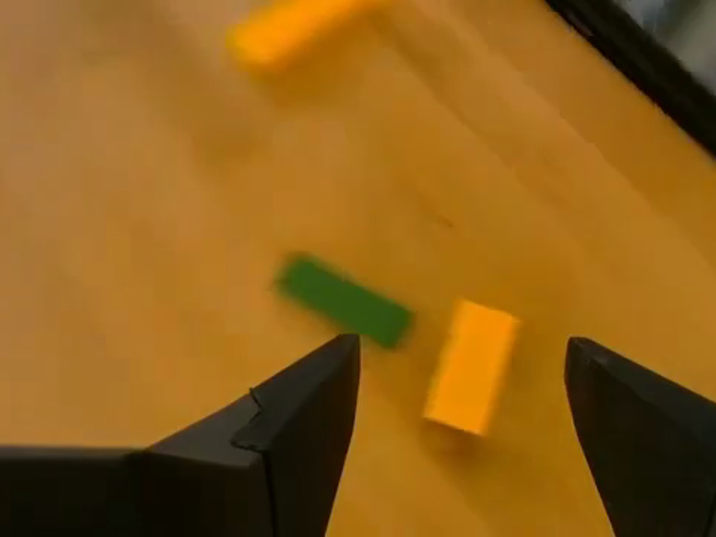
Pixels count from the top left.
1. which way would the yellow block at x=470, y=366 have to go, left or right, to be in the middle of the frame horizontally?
left
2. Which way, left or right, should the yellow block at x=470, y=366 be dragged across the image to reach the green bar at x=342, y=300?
left
